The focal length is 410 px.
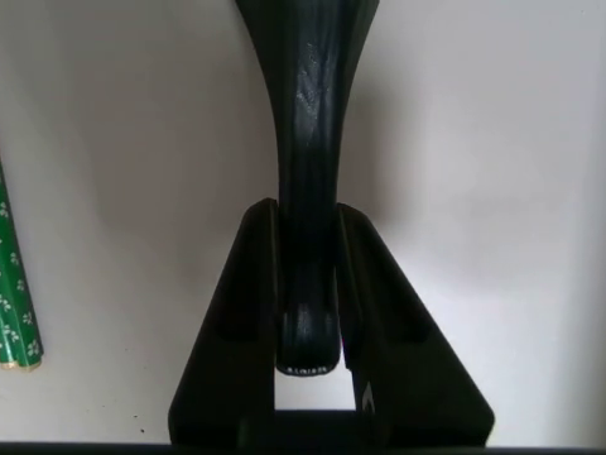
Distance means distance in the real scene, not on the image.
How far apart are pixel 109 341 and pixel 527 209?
0.549ft

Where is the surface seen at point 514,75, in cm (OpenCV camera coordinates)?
(7.1, -5.1, 14.3)

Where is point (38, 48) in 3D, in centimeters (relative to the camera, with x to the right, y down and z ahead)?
(-8.2, -5.6, 12.2)

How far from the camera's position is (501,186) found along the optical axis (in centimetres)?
15.5

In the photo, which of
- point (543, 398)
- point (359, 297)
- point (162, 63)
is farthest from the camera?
point (543, 398)

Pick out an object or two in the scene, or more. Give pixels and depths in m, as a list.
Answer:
- black utensil handle (308, 114): 0.102 m

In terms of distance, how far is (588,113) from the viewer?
150mm

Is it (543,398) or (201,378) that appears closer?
(201,378)

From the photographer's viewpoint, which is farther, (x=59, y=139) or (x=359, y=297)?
(x=59, y=139)

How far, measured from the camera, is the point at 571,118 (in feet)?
0.493

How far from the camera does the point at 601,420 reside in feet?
0.616

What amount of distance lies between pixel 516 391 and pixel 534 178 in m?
0.093

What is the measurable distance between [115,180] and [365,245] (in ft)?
0.290

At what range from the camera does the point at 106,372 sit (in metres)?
0.160

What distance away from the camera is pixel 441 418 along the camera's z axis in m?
0.067

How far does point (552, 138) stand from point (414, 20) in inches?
2.57

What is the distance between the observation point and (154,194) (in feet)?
0.461

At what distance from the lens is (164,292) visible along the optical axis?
153 millimetres
